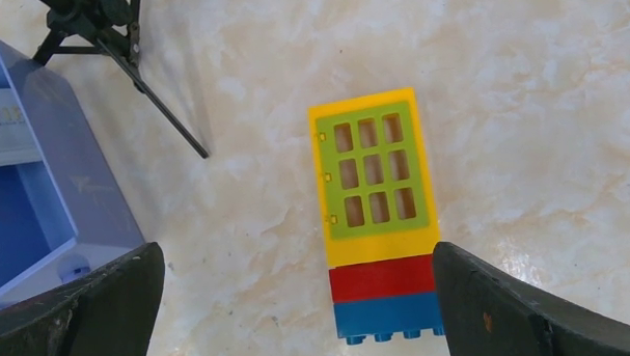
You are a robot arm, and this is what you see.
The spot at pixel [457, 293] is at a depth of 12.5 centimetres.
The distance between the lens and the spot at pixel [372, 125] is 26.2 centimetres.
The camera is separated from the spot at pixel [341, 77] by 30.6 centimetres.
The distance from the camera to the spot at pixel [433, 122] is 28.7 centimetres.
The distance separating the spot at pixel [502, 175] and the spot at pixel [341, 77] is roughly 12.1 centimetres.
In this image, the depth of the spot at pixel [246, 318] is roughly 29.2 centimetres.
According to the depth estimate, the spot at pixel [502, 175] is 27.2 centimetres from the camera.
